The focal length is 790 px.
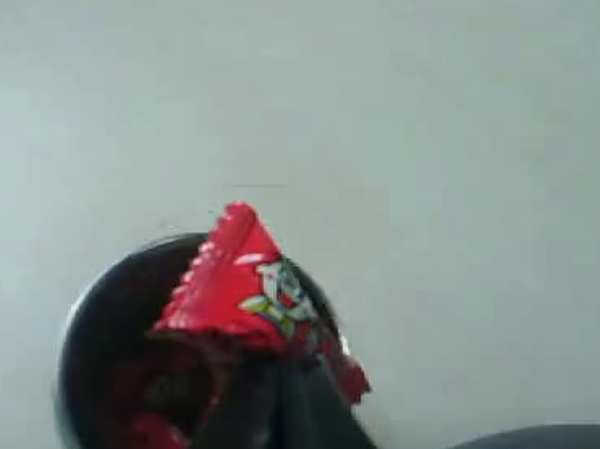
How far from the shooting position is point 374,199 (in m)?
0.289

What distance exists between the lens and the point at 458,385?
0.262 meters

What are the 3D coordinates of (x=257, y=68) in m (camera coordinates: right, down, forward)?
(-0.016, -0.061, 0.307)

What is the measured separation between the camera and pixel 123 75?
0.977ft

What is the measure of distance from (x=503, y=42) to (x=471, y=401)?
0.152 metres

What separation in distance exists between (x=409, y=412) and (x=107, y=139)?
0.461ft

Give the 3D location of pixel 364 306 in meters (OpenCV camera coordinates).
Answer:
(0.022, 0.028, 0.270)

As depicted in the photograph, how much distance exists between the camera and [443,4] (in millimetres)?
335

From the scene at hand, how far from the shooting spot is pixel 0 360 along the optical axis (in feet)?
0.804

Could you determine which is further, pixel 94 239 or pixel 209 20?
pixel 209 20

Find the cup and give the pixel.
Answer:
(88, 365)

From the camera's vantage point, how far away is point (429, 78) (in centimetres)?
31.7

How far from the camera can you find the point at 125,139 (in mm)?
285

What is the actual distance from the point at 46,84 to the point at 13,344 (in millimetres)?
99

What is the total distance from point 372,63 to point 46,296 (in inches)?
6.03

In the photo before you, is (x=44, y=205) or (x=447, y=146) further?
(x=447, y=146)

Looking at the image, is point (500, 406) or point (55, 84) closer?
point (500, 406)

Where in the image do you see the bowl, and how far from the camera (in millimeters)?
[531, 443], 216 millimeters

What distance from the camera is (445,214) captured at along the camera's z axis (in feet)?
0.953
